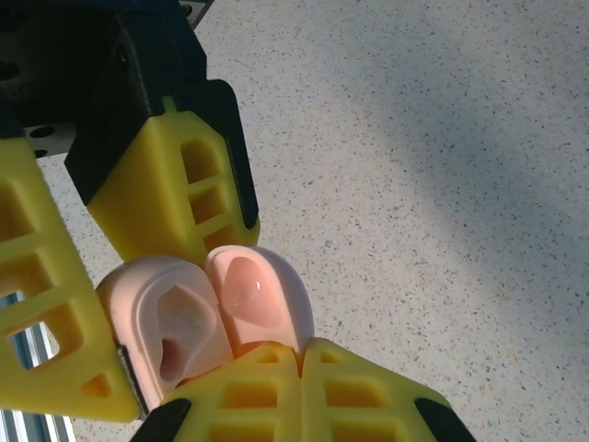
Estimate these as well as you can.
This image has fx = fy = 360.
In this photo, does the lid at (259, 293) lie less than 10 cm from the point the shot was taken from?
yes
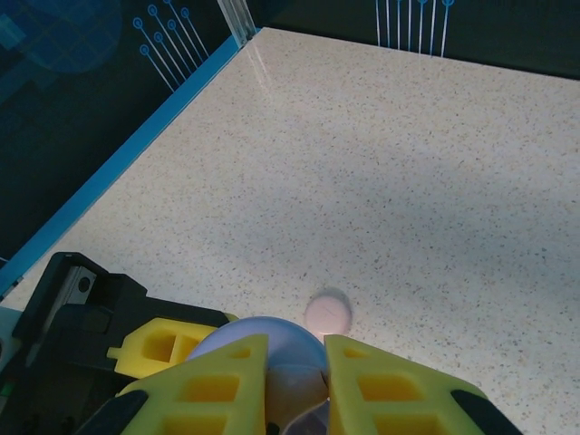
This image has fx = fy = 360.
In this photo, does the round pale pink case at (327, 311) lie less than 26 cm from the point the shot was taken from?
no
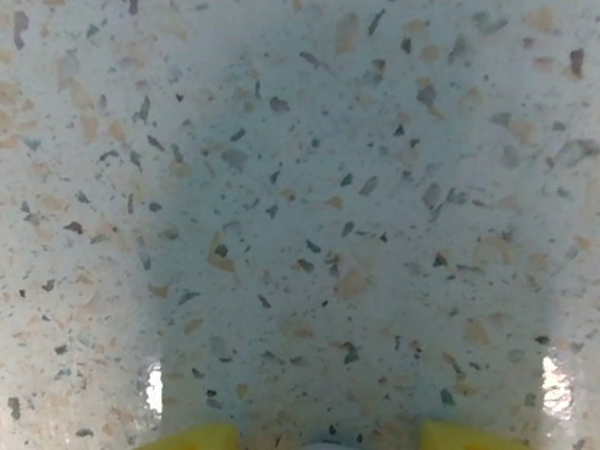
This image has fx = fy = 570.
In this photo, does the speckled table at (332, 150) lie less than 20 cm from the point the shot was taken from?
yes
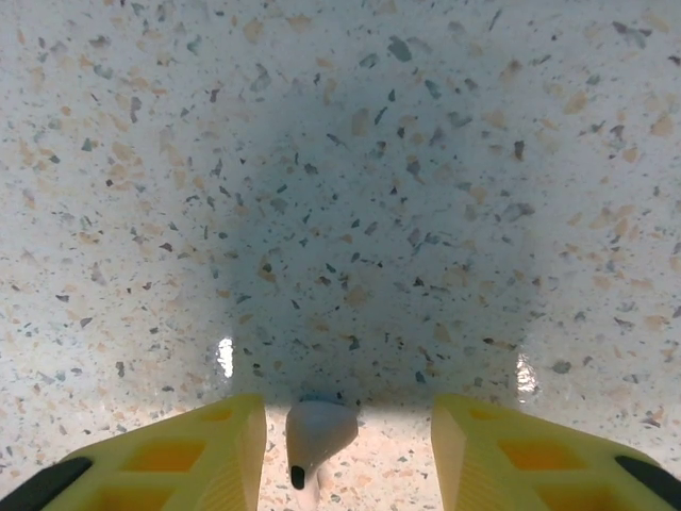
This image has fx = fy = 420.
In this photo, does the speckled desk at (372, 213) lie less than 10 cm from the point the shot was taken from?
yes
